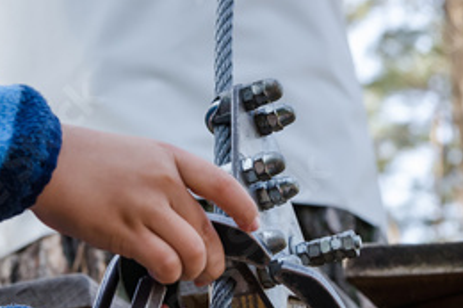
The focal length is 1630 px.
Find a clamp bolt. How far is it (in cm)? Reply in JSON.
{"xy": [328, 248], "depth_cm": 74.2}
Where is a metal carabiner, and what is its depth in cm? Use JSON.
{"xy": [246, 271], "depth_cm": 72.5}
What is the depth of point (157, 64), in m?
1.112
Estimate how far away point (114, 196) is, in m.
0.641
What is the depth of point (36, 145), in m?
0.636
